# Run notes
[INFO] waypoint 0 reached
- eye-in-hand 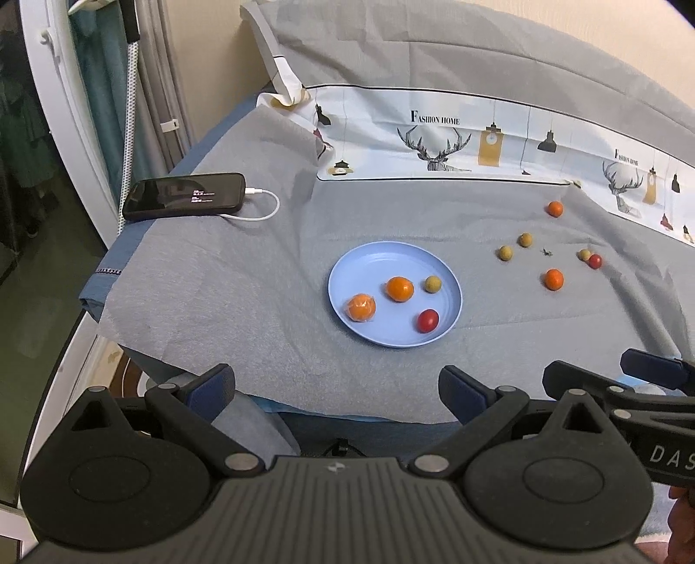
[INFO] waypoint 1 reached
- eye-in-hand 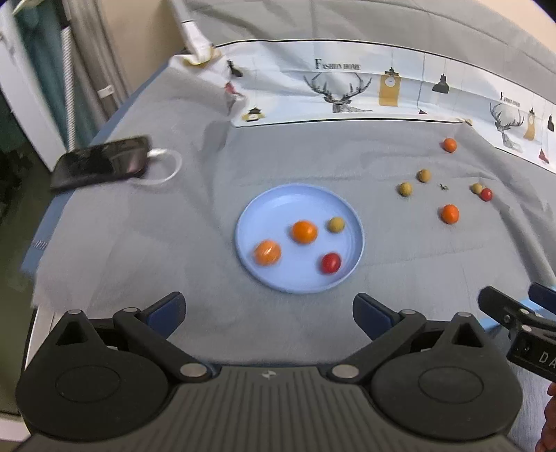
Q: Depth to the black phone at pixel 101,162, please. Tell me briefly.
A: I'd estimate 29.2 cm.
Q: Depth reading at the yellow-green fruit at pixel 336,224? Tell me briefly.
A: The yellow-green fruit at pixel 336,224 sits about 40.8 cm away.
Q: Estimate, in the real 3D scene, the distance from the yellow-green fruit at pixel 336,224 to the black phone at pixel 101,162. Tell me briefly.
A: The distance is about 36.9 cm.
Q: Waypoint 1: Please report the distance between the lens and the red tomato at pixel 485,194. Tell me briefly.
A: Close to 44.4 cm.
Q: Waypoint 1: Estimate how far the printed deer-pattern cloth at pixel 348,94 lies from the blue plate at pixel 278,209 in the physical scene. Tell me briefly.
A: Roughly 44.4 cm in a straight line.
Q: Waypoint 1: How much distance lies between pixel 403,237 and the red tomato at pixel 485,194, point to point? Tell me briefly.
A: Roughly 28.5 cm.
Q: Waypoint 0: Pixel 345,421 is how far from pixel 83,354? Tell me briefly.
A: Straight line: 101.4 cm.
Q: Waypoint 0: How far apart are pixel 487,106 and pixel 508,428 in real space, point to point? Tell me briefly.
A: Somewhere around 81.7 cm.
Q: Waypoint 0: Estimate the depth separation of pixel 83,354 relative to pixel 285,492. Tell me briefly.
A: Estimated 79.2 cm.
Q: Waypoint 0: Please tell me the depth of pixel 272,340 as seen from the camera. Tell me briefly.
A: About 34.4 cm.
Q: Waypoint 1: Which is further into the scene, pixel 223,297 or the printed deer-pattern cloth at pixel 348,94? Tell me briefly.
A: the printed deer-pattern cloth at pixel 348,94
